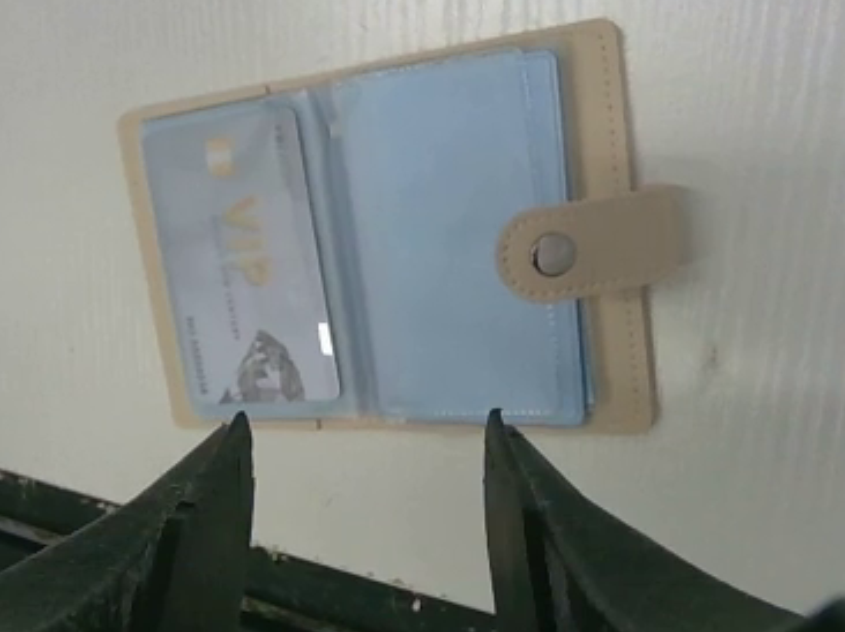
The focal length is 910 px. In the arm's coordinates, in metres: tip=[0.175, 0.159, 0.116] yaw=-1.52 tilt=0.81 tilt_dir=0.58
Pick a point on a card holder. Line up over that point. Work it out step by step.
Card holder: pixel (444, 231)
Spot straight below the gripper: (560, 335)
Error right in the image ≈ -0.031 m
Error up in the image ≈ 0.026 m
Image right, in the arm's axes = (cos(yaw), sin(yaw)) = (cos(-1.52), sin(-1.52)) = (0.051, -0.999)
Image up, in the arm's axes = (-sin(yaw), cos(yaw)) = (0.999, 0.051)
Move = error right · image right + error up · image up = -0.031 · (0.051, -0.999) + 0.026 · (0.999, 0.051) = (0.024, 0.032) m
Target = tip + move = (0.175, 0.159) + (0.024, 0.032) = (0.199, 0.191) m
Distance to move = √(0.024² + 0.032²) = 0.040 m
Lined up before moving (within 0.02 m)? 0.040 ≥ 0.02, so no
